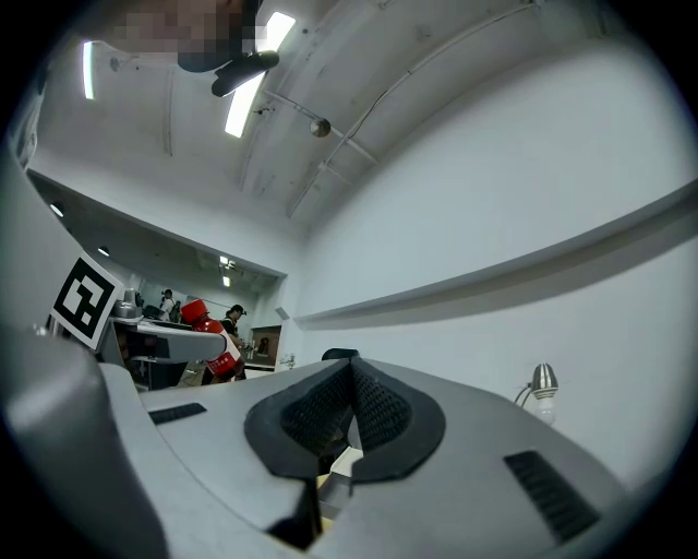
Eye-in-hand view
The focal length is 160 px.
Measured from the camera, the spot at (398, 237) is 1.06 m away.
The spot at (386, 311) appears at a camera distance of 1.16 m.
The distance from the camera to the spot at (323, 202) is 2.39 m.
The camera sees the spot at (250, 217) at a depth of 2.30 m.
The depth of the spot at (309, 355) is 1.87 m.
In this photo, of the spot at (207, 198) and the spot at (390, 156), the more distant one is the spot at (207, 198).
